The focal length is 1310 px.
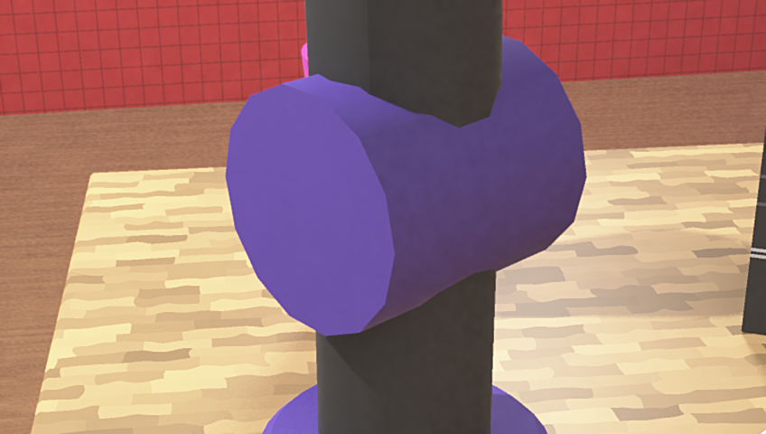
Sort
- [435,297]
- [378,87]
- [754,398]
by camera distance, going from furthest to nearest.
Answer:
[754,398]
[435,297]
[378,87]

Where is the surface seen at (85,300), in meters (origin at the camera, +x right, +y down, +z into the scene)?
(-0.130, 0.036, 0.573)

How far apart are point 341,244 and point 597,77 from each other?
356.2 cm

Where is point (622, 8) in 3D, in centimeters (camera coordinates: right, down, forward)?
(68.5, -59.5, 375.6)

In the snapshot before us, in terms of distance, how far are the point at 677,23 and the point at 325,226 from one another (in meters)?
3.606

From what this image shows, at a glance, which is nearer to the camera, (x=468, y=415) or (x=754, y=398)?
(x=468, y=415)

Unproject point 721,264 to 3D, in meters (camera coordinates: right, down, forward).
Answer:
(0.156, 0.022, 0.605)

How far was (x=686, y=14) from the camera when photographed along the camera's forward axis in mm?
3797

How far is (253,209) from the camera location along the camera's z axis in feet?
1.218

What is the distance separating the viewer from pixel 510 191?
0.357 m

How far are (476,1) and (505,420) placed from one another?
14.5 cm

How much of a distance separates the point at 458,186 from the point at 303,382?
18.8 centimetres

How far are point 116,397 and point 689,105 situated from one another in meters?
3.282

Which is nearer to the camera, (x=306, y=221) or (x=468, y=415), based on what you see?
(x=306, y=221)

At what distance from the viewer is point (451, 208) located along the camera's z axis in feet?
1.122

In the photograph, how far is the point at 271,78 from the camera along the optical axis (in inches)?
143.79

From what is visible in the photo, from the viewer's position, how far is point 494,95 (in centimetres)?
35.7

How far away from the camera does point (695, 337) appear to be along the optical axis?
54.1cm

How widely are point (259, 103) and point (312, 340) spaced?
0.663 ft

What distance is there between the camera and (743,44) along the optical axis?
3.868 metres

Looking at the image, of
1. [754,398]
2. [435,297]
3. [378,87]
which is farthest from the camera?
[754,398]

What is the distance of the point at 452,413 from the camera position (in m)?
0.382

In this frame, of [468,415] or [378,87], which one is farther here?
[468,415]
